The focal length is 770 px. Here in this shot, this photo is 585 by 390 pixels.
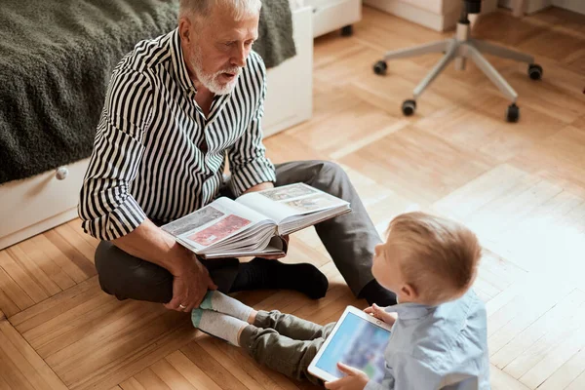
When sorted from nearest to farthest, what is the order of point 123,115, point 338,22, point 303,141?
point 123,115 → point 303,141 → point 338,22

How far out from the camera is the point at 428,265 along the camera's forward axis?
52.3 inches

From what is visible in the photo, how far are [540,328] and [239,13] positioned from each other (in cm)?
102

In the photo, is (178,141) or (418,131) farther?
(418,131)

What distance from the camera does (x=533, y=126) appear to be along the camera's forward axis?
2666mm

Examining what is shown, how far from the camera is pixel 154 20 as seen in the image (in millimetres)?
2205

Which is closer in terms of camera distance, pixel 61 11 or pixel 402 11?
pixel 61 11

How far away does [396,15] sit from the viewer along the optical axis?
351 centimetres

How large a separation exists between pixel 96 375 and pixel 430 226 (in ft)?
2.88

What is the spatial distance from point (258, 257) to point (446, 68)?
1.43 metres

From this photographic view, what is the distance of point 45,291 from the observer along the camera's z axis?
201 cm

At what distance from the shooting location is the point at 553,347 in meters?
1.80

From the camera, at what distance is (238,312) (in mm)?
1803

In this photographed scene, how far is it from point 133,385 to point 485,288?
90cm

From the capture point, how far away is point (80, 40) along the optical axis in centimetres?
208

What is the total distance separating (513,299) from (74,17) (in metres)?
1.42

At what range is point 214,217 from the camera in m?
1.79

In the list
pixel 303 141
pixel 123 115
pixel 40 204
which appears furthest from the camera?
pixel 303 141

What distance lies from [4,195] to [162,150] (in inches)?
21.9

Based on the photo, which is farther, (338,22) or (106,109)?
(338,22)

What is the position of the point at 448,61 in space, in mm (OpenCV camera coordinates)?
(578, -494, 2867)

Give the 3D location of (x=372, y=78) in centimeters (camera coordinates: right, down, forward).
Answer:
(31, -45, 301)

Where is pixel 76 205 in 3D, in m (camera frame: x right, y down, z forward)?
(-0.63, 0.03, 2.24)
